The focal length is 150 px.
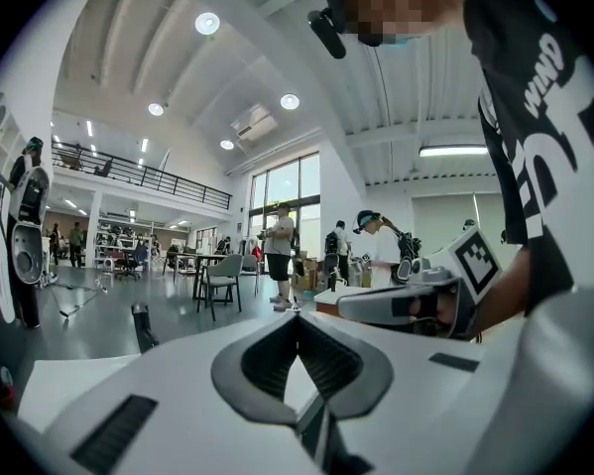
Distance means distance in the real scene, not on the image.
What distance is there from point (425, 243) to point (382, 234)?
9.797 feet

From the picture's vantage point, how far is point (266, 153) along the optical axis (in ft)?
17.310

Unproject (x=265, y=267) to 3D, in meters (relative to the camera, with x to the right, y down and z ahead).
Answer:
(-1.227, 1.151, 5.644)

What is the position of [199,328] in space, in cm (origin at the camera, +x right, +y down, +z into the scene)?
(-99.4, 93.0, 122.6)

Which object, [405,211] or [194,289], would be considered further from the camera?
[405,211]

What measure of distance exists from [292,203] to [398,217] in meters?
3.341

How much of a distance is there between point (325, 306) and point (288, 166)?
5.741 metres

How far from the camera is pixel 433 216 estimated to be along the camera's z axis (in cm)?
284.7

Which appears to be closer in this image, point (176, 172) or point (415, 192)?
point (415, 192)

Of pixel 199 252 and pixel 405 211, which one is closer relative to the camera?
pixel 199 252

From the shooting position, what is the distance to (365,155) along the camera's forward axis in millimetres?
2362

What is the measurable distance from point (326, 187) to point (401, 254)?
3586 mm

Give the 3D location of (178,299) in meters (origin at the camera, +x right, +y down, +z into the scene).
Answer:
(-1.871, 0.985, 1.905)

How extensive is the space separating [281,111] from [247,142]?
2.077 meters

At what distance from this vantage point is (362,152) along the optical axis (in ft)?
7.503

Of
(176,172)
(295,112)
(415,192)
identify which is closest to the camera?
(415,192)

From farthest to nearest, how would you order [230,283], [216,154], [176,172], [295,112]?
[216,154], [176,172], [295,112], [230,283]

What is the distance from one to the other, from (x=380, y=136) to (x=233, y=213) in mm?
6329

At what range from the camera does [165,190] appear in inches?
173.27

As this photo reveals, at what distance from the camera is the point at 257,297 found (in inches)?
100.49

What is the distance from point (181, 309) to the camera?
1.584 meters

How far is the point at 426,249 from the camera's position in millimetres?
2903

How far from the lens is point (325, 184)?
425.3cm
